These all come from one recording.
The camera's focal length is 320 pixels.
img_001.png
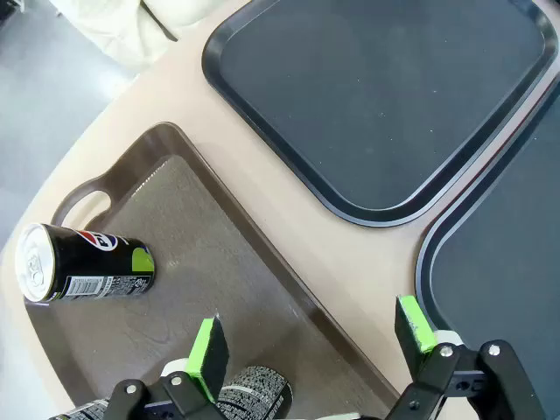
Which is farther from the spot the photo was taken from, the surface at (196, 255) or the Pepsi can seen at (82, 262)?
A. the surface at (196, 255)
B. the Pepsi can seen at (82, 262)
A
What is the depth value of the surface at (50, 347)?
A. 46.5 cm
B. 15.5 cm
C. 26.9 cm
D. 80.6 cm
C
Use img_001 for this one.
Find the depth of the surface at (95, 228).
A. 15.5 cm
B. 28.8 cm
B
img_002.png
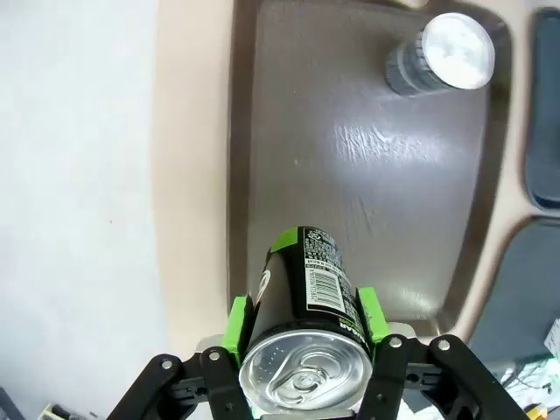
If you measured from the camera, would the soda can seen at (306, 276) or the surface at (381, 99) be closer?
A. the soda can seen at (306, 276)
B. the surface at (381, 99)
A
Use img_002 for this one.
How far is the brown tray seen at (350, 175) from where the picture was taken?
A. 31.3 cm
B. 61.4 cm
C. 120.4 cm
A
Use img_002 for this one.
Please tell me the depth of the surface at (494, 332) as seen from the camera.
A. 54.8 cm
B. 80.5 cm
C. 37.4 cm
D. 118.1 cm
C
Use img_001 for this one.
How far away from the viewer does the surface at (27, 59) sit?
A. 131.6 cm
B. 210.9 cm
A
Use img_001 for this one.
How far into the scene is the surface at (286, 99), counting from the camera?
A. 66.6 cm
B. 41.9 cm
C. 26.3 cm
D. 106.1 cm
C
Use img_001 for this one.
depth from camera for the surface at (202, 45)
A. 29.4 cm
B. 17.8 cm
A
